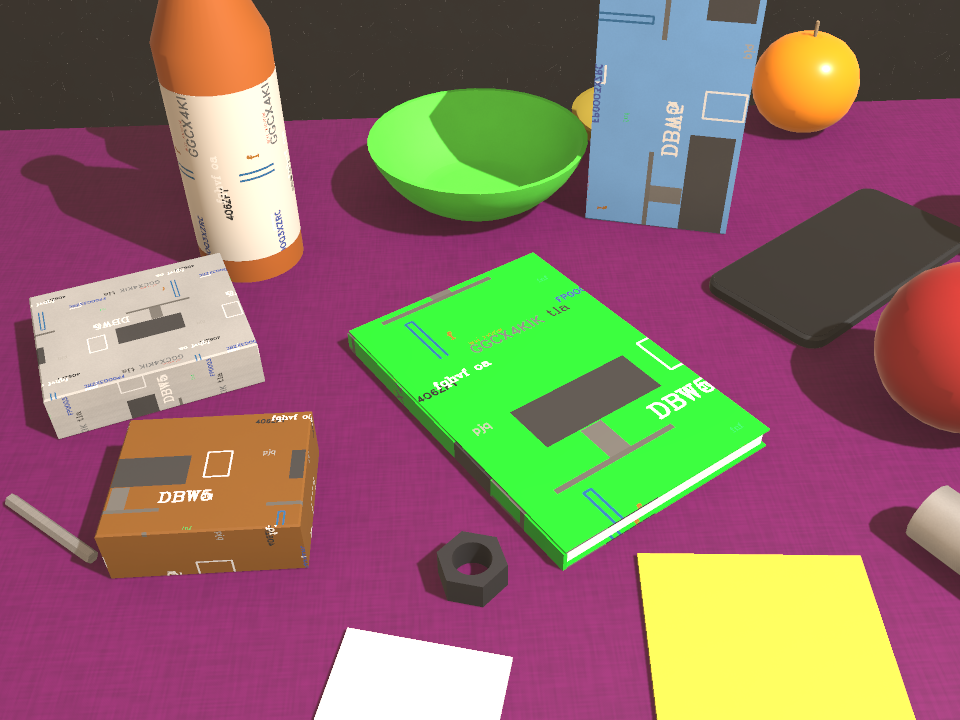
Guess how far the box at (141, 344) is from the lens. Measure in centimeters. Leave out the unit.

48.3

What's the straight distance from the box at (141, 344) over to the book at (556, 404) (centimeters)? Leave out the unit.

20.6

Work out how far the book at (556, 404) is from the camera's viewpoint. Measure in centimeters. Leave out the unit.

46.7

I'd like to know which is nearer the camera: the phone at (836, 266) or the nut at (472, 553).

nut

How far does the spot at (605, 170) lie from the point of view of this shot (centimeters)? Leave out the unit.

58.6

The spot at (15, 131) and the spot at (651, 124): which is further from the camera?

spot at (15, 131)

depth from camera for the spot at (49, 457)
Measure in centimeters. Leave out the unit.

46.1

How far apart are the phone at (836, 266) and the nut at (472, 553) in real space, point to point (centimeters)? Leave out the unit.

28.6

